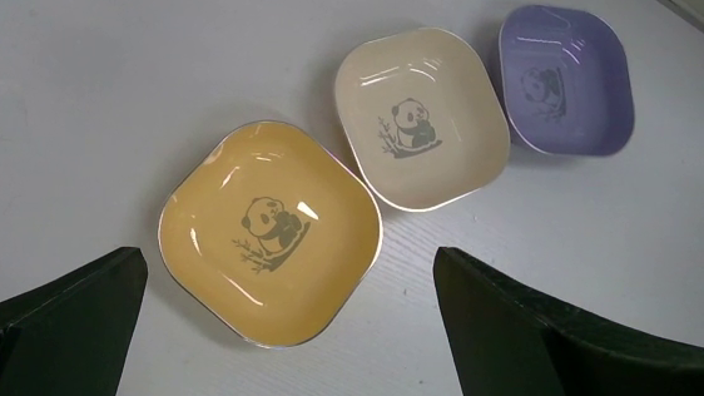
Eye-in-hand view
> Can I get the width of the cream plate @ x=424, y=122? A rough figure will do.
0.13 metres
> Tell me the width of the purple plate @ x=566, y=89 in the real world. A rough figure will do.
0.12 metres
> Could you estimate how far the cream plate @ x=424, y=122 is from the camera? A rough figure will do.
0.42 metres
